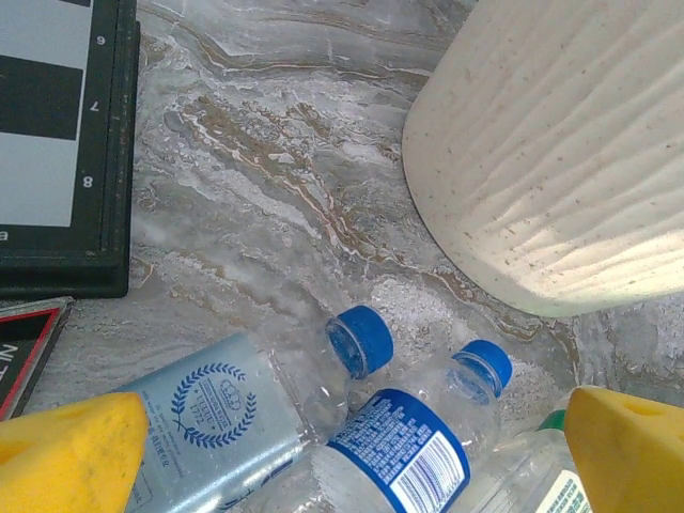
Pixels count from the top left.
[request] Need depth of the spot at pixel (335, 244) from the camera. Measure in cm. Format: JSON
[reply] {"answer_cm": 25.7}
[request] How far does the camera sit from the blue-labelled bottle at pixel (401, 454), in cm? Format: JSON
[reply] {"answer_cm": 16.5}
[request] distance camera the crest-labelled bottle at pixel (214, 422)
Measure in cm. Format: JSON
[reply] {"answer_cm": 14.4}
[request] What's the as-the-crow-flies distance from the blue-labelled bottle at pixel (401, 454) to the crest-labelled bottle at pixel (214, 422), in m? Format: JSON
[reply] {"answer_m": 0.073}
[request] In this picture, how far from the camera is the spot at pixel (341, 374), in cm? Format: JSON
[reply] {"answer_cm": 17.8}
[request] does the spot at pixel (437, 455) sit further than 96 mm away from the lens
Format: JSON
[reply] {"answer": true}
